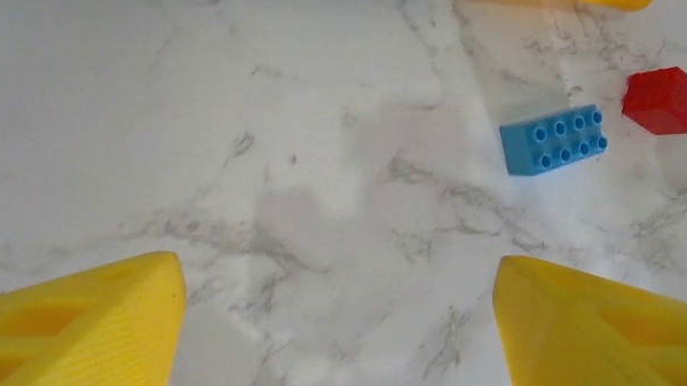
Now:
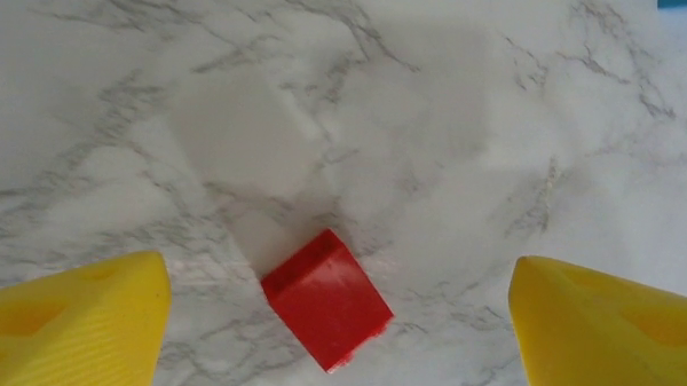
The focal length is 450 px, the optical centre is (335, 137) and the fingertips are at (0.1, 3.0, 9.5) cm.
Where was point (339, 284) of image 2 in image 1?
out of view
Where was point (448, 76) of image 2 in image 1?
[351, 269]
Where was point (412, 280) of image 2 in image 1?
out of view
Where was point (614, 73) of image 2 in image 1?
[486, 230]
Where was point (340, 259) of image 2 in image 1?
out of view
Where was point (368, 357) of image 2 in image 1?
out of view
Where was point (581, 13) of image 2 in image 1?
[447, 196]
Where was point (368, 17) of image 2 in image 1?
[283, 246]
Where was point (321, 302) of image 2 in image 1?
out of view
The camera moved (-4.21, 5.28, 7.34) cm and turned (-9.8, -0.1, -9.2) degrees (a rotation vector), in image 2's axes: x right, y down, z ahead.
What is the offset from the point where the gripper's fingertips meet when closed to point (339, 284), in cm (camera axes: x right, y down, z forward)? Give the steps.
Same point in image 1: out of view, so can't triangulate
Depth by eye ≈ 15.1 cm
Right of the camera = (x - centre x) × depth / focal length = (339 - 335) × 15.1 / 450 = 0.1 cm
Down from the camera = (y - centre y) × depth / focal length = (284 - 137) × 15.1 / 450 = 4.9 cm
From the fingertips = (right, down, depth) - fingertips = (0.1, 4.9, 15.1) - (0.1, 3.0, 9.5) = (0.0, 1.9, 5.6) cm
Between the fingers? no
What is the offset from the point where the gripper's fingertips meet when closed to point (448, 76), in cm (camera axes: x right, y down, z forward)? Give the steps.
Same point in image 1: (351, 269)
Lens distortion: small
With the camera's turn undone = (351, 269) rotated by (9.8, 0.1, 9.2) degrees = (337, 190)
Parallax in y = 190 - 76 = 114 px
Pixels from centre = 190 - 137 = 53 px
Depth = (focal length × move down - pixels from centre × move ahead) / parallax = (450 × 5.28 - 53 × 7.34) / 114 = (2376 - 389.02) / 114 = 1986.98 / 114 = 17.4 cm
Right of the camera = (x - centre x) × depth / focal length = (448 - 335) × 17.4 / 450 = 4.4 cm
Down from the camera = (y - centre y) × depth / focal length = (76 - 137) × 17.4 / 450 = -2.4 cm
From the fingertips = (right, down, depth) - fingertips = (4.4, -2.4, 17.4) - (0.1, 3.0, 9.5) = (4.3, -5.4, 7.9) cm
Between the fingers? no
